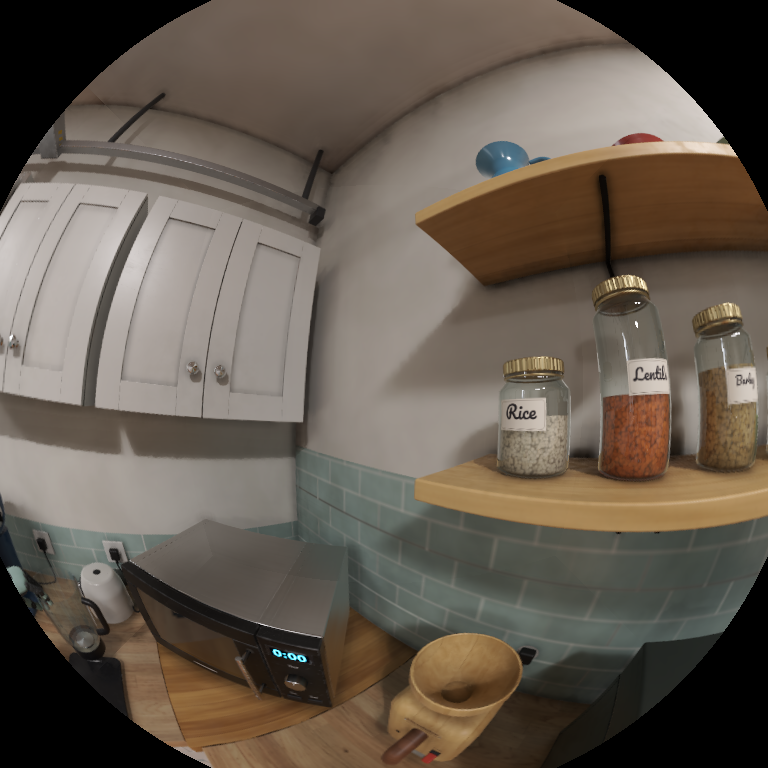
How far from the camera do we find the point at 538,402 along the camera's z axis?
228 mm

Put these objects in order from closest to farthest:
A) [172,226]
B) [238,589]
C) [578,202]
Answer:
[578,202] < [238,589] < [172,226]

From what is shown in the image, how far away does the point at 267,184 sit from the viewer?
71.2 cm

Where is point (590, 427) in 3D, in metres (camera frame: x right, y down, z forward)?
(0.314, 0.066, 0.292)

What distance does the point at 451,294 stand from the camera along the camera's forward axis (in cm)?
50.0

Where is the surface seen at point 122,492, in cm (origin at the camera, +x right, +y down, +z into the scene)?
(-81.6, 33.9, 43.2)

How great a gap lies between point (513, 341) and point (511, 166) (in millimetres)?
308

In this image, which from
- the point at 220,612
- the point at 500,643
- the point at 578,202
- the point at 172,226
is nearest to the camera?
the point at 578,202

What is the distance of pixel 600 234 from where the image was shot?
221mm

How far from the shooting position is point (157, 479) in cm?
53.5

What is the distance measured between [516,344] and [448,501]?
0.301 metres

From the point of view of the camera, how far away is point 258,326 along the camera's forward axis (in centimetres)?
64.1

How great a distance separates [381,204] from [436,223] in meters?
0.586

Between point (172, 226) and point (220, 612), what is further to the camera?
point (172, 226)

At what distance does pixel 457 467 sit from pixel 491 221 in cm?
32.7

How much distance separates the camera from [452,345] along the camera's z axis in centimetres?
48.9

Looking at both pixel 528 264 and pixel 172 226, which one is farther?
pixel 172 226

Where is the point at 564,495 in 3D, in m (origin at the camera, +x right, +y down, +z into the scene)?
(0.151, 0.093, 0.160)

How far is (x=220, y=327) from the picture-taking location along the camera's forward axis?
0.555 m

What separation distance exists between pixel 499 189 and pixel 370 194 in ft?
2.519

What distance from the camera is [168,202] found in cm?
39.7

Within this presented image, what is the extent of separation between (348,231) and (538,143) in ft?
2.340

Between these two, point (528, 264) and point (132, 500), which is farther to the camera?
point (132, 500)
